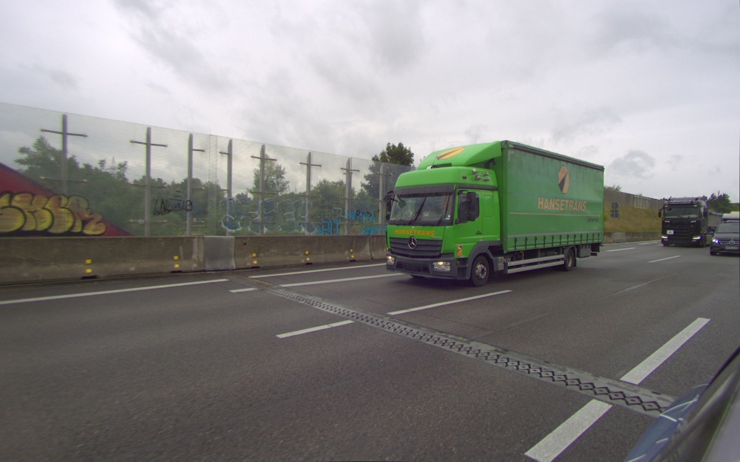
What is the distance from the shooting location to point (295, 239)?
13386 mm

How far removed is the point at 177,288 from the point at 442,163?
7.31m

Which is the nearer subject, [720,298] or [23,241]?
[720,298]

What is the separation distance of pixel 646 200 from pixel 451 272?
3389 inches

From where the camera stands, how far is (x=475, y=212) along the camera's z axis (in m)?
8.98

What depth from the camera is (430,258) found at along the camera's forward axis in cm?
945

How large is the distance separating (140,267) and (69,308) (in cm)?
372

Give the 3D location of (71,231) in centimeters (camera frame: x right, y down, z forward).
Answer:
(-783, 14, 1020)

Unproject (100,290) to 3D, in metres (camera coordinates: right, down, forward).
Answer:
(-5.84, 1.36, 8.45)

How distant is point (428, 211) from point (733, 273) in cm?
1038

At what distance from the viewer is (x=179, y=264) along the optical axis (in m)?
10.9

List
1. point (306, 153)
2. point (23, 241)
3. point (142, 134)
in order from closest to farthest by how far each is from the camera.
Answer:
point (23, 241), point (142, 134), point (306, 153)

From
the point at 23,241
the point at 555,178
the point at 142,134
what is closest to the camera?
the point at 23,241

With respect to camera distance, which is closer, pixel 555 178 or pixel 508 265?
pixel 508 265

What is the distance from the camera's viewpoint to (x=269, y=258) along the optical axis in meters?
12.7

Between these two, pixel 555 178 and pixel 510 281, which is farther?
pixel 555 178

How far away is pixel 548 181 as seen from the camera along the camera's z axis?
11.6 m

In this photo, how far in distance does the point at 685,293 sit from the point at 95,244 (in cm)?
1410

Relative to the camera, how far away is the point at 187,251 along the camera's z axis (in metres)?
11.1

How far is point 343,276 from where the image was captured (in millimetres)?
10961

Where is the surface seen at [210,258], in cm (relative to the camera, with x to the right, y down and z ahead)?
(-464, 92, 1150)

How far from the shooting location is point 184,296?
26.1ft

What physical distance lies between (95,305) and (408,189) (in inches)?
291
